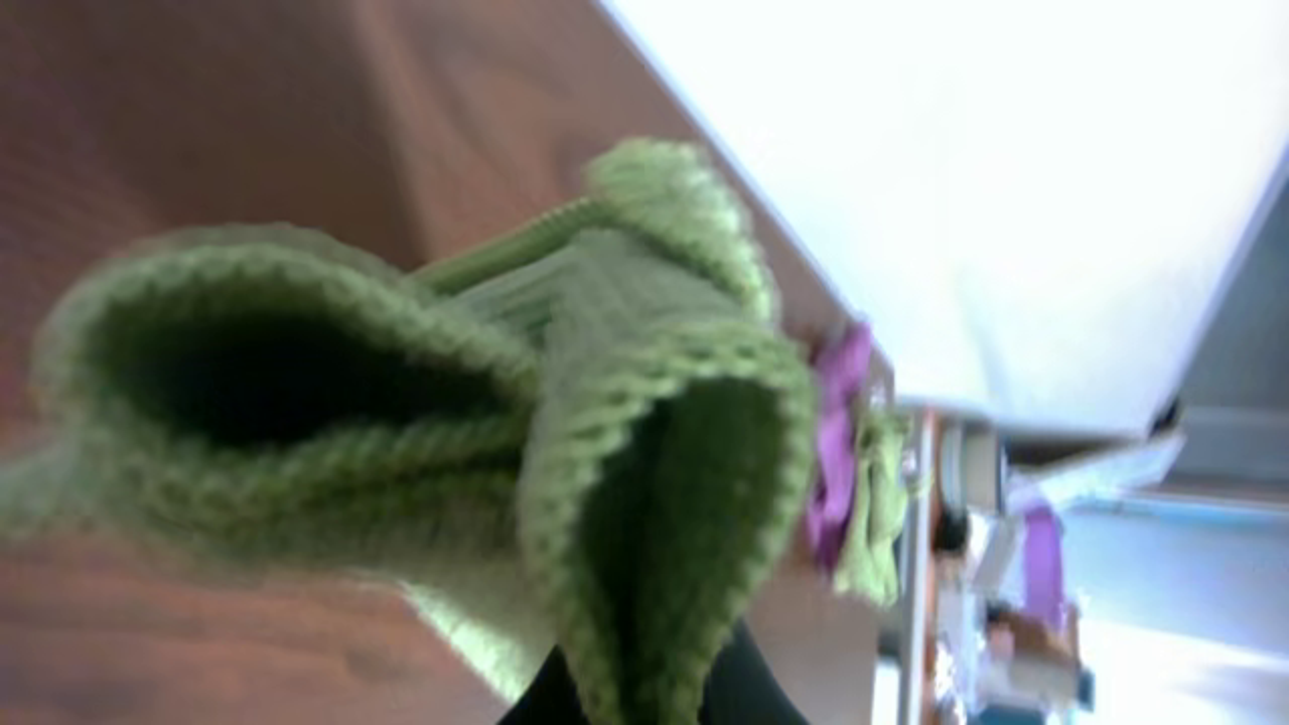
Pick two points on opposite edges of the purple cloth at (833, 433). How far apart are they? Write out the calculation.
Physical size ≈ 24.5 cm
Edges: (818, 565), (846, 331)
Size in the image = sqrt((846 - 818)^2 + (565 - 331)^2) = 236 px
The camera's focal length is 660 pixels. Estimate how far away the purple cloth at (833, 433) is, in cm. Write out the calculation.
Depth = focal length * physical size / size in the image = 660 * 24.5 / 236 = 68.5 cm
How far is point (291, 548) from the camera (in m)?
0.067
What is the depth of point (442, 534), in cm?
7.8
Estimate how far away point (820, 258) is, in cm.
69.8
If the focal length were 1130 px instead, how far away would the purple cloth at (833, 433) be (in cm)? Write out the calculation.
Depth = focal length * physical size / size in the image = 1130 * 24.5 / 236 = 117.3 cm
